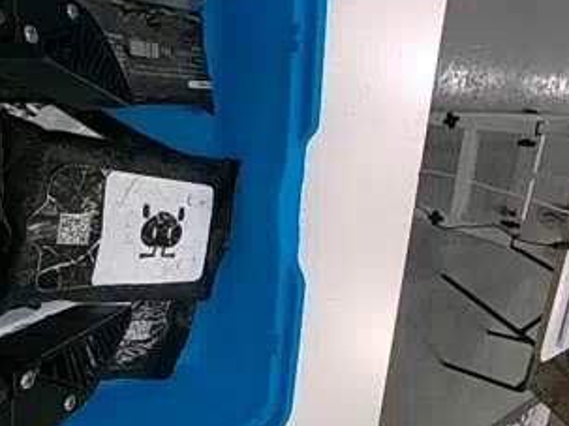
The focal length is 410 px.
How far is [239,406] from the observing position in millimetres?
273

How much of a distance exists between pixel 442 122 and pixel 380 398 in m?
0.85

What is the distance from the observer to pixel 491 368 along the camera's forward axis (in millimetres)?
2451

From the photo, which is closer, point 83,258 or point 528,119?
point 83,258

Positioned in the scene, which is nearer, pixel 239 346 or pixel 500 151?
pixel 239 346

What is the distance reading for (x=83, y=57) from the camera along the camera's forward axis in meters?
0.13

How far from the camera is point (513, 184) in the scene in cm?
194.3

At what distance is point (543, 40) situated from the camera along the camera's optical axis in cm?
183.5

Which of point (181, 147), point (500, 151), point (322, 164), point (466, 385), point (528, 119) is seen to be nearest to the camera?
point (181, 147)

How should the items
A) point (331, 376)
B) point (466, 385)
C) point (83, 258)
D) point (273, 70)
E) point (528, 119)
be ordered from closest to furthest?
point (83, 258), point (273, 70), point (331, 376), point (528, 119), point (466, 385)

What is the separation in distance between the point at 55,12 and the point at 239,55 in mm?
130

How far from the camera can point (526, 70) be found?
6.006 ft

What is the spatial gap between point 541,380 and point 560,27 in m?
1.58

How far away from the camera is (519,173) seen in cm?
193.7

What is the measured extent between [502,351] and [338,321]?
253.3 centimetres

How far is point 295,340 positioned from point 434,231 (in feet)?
5.33

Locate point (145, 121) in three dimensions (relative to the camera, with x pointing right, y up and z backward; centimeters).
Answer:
(-8.2, 5.4, -23.5)

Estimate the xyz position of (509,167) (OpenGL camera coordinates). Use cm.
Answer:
(103.7, 20.9, -188.5)

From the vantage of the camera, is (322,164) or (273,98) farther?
(322,164)

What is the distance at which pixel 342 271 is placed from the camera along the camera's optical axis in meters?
0.38

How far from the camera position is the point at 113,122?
0.698 ft

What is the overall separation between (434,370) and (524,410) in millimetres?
1425

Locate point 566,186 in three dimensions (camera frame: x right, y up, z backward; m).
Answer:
(1.567, 0.147, -2.281)
